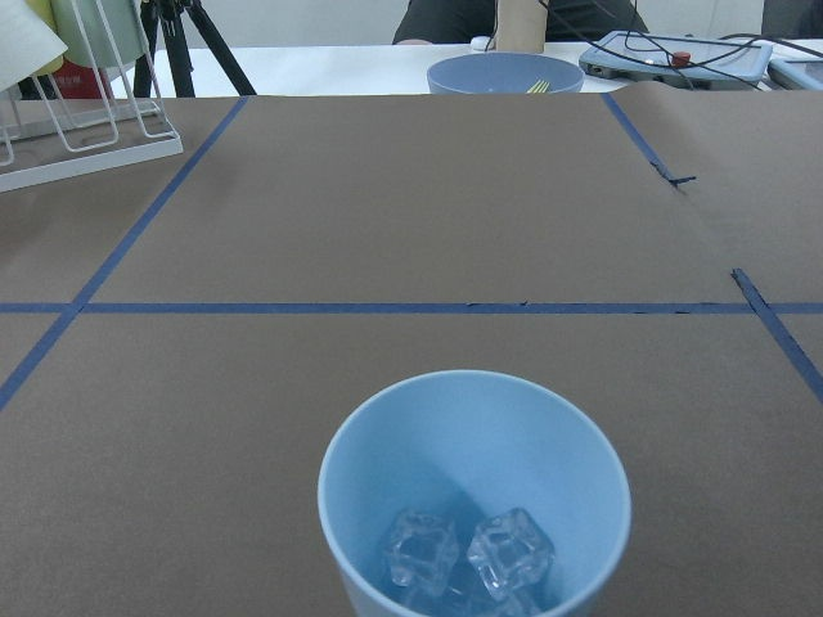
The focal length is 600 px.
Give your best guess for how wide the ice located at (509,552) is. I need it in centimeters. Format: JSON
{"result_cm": 2.4}

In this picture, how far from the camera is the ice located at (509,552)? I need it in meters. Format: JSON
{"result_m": 0.186}

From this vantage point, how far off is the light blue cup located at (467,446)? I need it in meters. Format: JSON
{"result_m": 0.191}

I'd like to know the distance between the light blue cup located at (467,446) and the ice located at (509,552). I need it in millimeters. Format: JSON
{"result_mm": 35}

